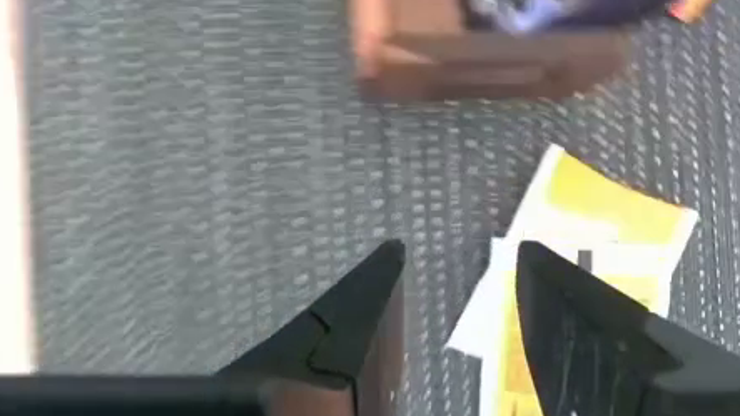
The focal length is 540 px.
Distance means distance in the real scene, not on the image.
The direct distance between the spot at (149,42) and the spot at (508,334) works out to 16 cm.
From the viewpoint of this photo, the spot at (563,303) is 8 cm away.
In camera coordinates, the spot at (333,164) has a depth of 19 cm.
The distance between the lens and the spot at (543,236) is 19 cm.
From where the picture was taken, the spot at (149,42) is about 19 cm away.
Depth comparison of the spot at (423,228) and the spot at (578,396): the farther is the spot at (423,228).
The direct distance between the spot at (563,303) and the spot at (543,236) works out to 12 cm.
